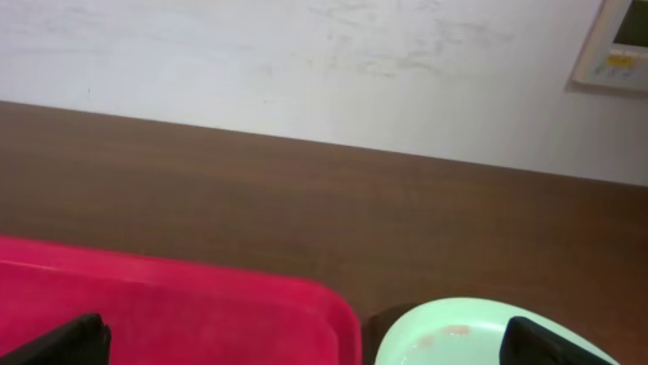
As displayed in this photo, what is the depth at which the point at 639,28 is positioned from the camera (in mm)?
533

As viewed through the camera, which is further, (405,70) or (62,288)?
(405,70)

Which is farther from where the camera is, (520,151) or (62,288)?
(520,151)

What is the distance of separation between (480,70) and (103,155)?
19.97 inches

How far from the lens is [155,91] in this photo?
0.588 meters

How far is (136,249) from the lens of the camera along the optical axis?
0.359 metres

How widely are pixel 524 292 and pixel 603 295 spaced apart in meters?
0.079

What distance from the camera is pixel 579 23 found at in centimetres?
54.1

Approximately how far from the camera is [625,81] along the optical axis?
564 millimetres

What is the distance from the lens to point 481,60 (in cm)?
56.3

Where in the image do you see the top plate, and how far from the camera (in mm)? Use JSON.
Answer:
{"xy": [471, 358], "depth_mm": 303}

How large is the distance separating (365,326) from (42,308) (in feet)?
0.788

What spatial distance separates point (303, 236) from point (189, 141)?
9.90 inches

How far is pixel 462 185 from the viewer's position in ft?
1.840

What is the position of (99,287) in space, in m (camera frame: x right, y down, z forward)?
(-0.177, 0.082, 0.313)

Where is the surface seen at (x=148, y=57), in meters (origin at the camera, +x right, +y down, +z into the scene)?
(-0.247, -0.176, 0.566)

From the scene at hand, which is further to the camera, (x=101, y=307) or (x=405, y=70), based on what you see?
(x=405, y=70)

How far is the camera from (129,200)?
42.0cm
